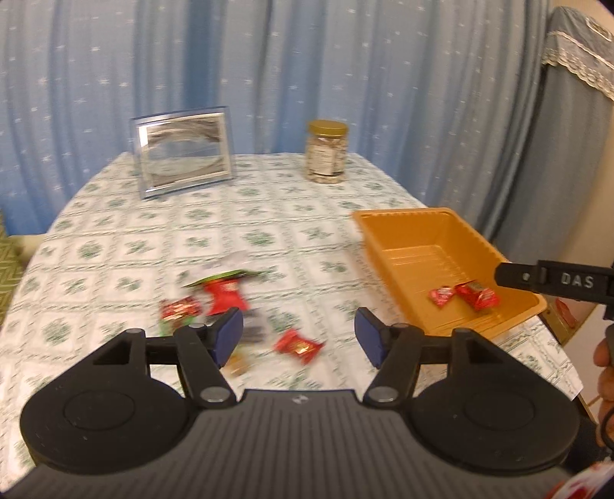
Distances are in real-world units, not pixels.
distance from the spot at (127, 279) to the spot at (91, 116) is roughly 25.7 inches
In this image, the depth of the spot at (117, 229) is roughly 17.8 inches.
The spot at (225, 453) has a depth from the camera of 1.6 inches.
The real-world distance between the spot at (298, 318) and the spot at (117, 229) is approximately 14.5 inches.
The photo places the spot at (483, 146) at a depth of 43.2 inches.
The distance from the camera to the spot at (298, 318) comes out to 13.6 inches.
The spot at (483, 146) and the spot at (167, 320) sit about 55.3 inches from each other.
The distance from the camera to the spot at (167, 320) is 12.0 inches.
